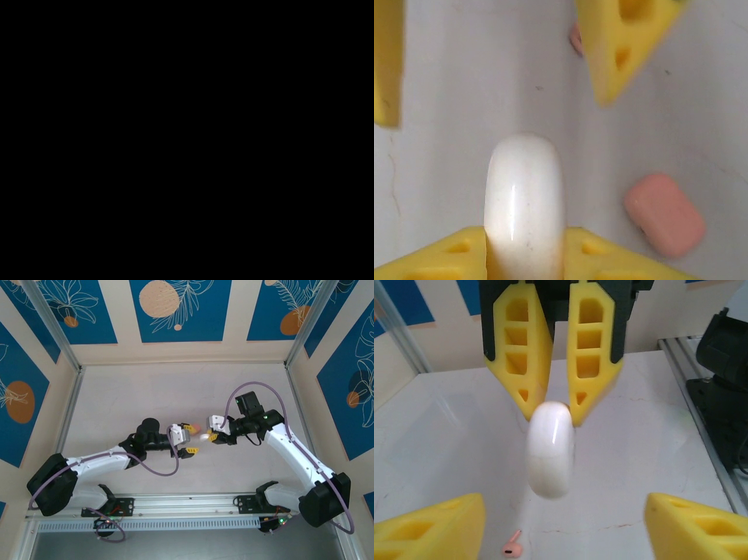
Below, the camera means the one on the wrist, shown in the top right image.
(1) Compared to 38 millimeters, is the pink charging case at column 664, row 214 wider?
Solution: yep
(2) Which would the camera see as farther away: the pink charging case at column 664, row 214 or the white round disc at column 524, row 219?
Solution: the pink charging case
